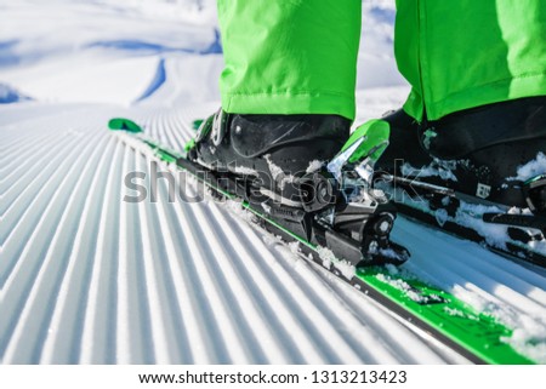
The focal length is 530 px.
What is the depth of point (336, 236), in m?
0.887
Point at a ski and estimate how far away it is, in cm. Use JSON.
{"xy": [356, 263], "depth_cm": 85.1}
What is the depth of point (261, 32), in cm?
90.3
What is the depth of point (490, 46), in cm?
89.3
